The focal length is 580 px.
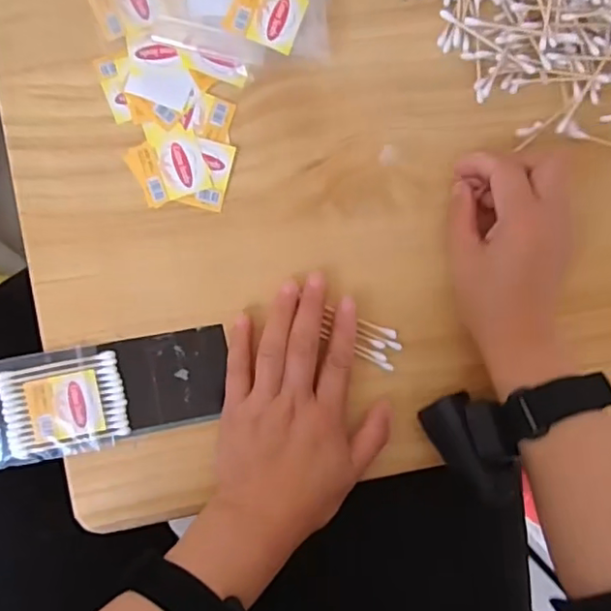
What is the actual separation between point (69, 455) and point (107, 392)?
4.7cm

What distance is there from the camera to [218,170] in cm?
37.7

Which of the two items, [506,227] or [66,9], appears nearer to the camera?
[506,227]

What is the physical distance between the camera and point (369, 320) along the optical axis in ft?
1.244

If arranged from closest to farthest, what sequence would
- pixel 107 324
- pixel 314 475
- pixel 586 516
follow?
pixel 586 516 → pixel 314 475 → pixel 107 324

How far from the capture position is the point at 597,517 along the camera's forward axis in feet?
0.921

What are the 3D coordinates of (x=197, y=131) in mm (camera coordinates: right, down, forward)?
(-69, -111, 378)

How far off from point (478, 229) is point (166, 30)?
9.08 inches

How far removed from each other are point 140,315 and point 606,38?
0.355 metres

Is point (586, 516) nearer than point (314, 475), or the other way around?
point (586, 516)

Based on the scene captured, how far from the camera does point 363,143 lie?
0.384m

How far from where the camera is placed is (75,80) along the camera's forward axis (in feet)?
1.248

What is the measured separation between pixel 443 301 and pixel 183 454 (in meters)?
0.196

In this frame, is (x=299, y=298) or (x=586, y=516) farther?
(x=299, y=298)

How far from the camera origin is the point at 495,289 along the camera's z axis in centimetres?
34.4

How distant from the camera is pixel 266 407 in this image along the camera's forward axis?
0.351 metres

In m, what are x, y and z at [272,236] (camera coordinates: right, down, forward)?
(-0.021, -0.044, 0.382)

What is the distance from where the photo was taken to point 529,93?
39.0 cm

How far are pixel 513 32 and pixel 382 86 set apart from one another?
8.9 centimetres

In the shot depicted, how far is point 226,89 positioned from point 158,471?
0.820 feet

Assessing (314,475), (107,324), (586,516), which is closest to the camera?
(586,516)

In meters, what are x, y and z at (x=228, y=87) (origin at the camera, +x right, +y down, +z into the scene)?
(-0.049, -0.140, 0.381)

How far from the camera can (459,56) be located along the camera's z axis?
38.6cm
